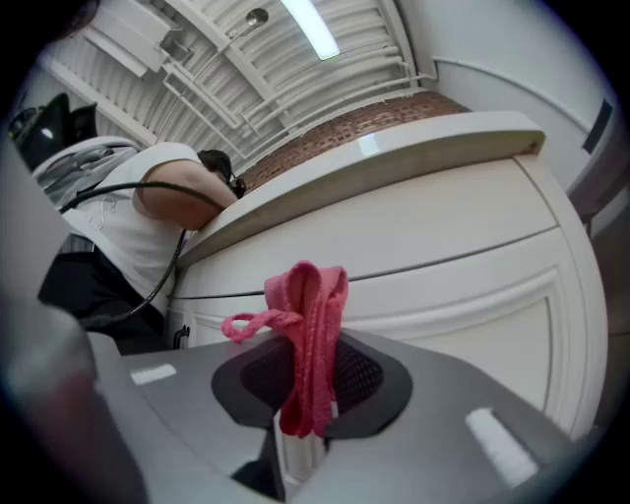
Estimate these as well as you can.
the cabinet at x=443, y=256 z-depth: 9.4 cm
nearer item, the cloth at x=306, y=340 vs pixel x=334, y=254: the cloth at x=306, y=340
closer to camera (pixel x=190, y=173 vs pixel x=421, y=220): pixel x=421, y=220
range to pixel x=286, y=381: 7.5 cm
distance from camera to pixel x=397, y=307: 9.8 cm
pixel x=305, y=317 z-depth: 8.7 cm
